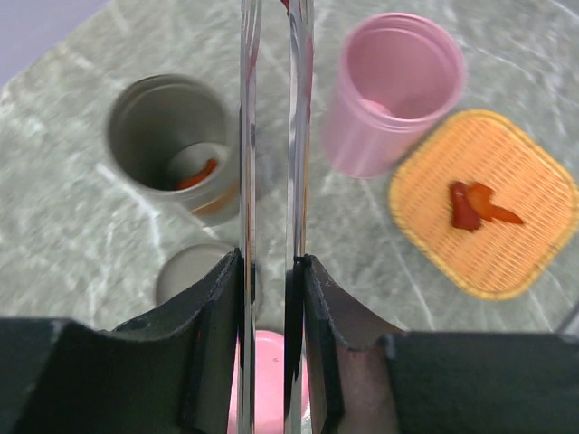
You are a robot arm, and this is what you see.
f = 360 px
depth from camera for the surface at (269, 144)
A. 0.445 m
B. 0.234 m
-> A
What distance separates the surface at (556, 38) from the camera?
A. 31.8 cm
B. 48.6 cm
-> B
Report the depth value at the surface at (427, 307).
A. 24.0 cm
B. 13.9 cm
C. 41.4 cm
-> C
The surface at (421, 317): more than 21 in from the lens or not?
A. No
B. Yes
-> A
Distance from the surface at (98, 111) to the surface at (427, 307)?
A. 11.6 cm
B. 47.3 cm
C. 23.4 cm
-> B
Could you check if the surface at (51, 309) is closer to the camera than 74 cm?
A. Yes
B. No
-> A
